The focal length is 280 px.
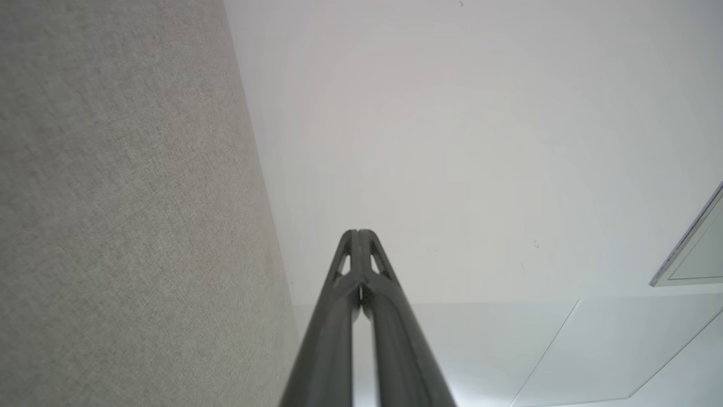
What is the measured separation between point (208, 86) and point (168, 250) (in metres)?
0.141

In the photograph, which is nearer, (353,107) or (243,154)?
(243,154)

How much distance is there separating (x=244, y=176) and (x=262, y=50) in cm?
28.9

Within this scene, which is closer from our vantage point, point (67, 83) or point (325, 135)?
point (67, 83)

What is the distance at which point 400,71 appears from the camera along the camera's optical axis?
48.0 cm

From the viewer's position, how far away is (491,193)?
0.585 m

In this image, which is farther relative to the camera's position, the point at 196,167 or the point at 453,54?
the point at 453,54

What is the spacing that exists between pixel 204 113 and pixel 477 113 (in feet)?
1.472

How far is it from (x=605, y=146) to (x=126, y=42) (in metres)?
0.710

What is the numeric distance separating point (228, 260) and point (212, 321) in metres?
0.054

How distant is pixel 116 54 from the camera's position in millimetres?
149

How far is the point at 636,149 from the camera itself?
0.511 m

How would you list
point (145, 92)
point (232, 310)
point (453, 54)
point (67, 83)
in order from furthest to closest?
point (453, 54)
point (232, 310)
point (145, 92)
point (67, 83)

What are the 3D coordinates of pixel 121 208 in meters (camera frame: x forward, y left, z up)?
(0.152, 0.134, -0.008)

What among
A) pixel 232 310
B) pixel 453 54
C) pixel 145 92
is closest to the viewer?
pixel 145 92

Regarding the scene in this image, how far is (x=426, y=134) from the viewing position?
0.530m

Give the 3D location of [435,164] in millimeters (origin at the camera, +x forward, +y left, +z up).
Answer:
(560, -149, 60)

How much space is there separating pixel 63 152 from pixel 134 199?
4.5 cm

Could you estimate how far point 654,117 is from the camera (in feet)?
1.576

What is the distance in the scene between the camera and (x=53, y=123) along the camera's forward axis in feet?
0.387

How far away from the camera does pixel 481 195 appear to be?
588 mm

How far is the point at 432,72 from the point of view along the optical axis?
47.8cm

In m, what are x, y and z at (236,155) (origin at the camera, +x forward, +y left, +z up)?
(0.285, 0.127, 0.040)
